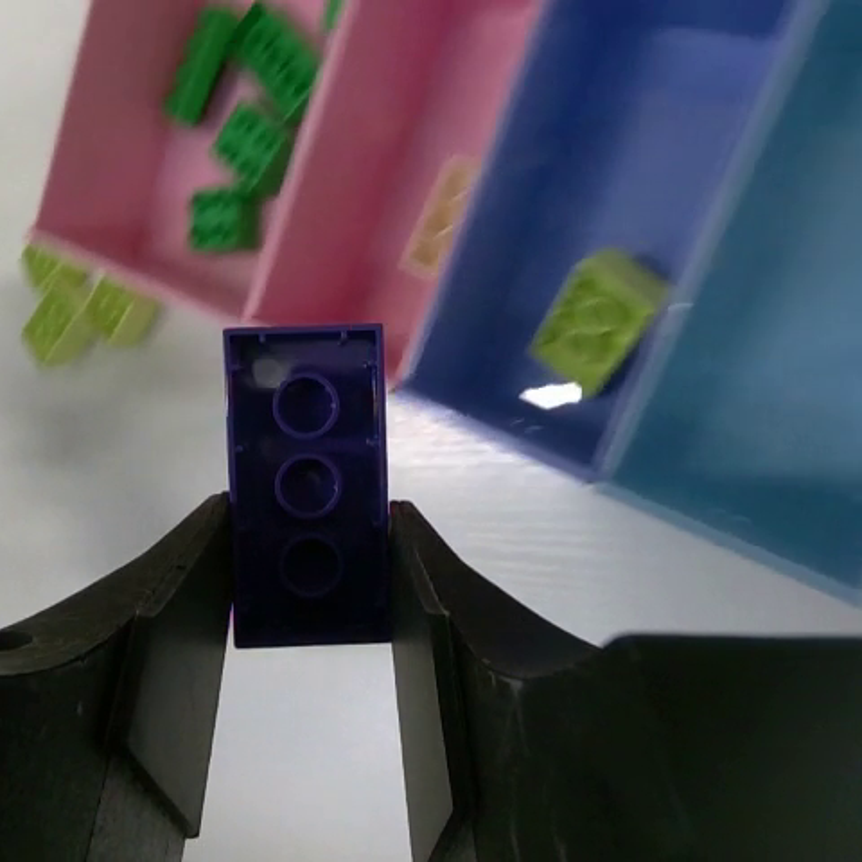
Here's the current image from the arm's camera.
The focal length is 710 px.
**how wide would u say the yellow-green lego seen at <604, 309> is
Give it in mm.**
34 millimetres.

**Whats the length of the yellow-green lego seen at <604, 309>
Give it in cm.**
5.1 centimetres.

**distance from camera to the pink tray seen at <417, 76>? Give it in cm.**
30.9 centimetres.

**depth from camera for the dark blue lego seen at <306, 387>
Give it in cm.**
13.9 centimetres.

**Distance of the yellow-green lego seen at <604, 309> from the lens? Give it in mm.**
258 millimetres.

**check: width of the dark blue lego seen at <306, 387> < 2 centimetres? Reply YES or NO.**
NO.

